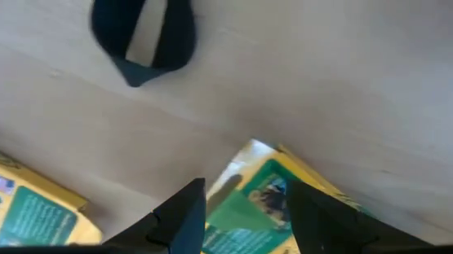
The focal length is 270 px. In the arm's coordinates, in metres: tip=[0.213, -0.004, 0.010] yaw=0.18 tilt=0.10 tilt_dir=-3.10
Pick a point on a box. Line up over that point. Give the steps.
Box: pixel (24, 210)
Where the gripper would land: (251, 169)
Gap right in the picture ≈ -0.118 m
Gap up in the picture ≈ -0.025 m
Picture right, in the arm's axes = (cos(yaw), sin(yaw)) = (cos(0.18), sin(0.18)) = (0.984, 0.179)
Picture up, in the arm's axes = (-sin(yaw), cos(yaw)) = (-0.179, 0.984)
Move = gap right · picture right + gap up · picture up = -0.118 · (0.984, 0.179) + (-0.025) · (-0.179, 0.984) = (-0.112, -0.046) m
Target = tip + move = (0.213, -0.004) + (-0.112, -0.046) = (0.101, -0.050) m
Length of the move = √((-0.112)² + (-0.046)²) = 0.121 m
Already lined up (within 0.02 m)? 0.121 ≥ 0.02, so no
